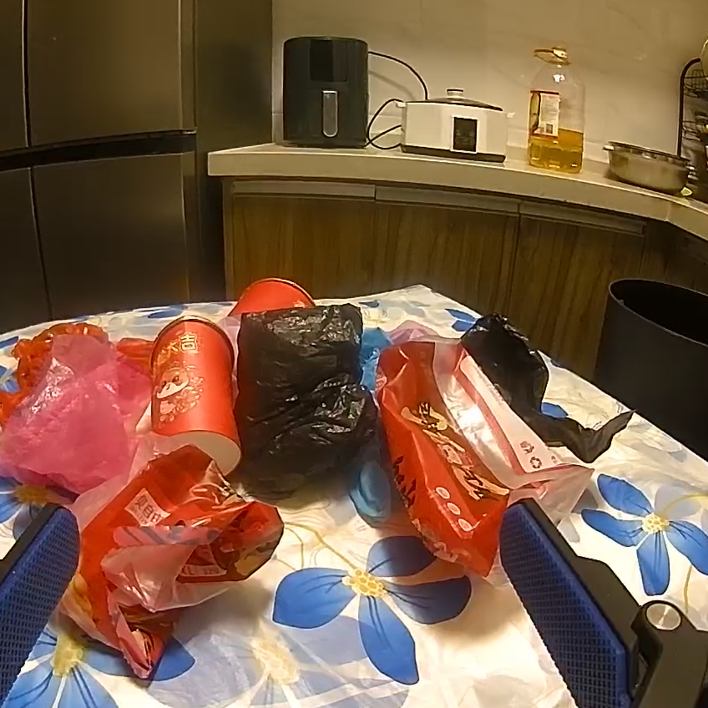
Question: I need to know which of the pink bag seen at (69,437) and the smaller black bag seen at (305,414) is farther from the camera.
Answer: smaller black bag

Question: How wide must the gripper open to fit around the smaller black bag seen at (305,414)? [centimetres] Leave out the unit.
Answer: 8.0

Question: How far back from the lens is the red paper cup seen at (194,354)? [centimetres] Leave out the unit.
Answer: 30.9

